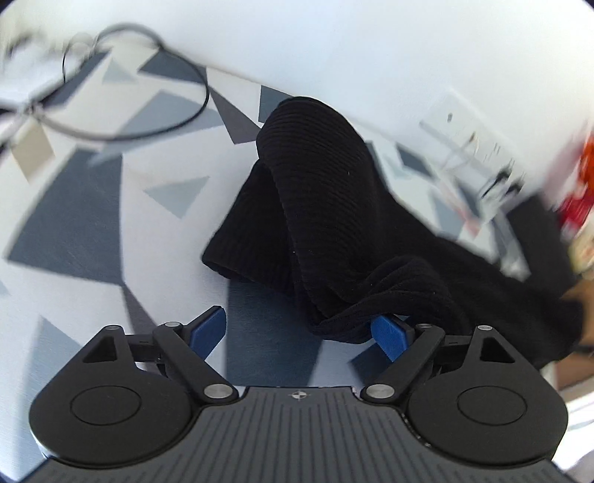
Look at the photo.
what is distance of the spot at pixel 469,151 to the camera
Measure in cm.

about 49.4 centimeters

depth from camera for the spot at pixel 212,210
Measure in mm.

about 226 millimeters

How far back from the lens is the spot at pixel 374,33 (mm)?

about 318 millimeters

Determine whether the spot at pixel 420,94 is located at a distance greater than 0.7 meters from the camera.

no

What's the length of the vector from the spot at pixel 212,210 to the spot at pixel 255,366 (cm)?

about 13.1 centimeters

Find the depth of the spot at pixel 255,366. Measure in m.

about 0.176 meters

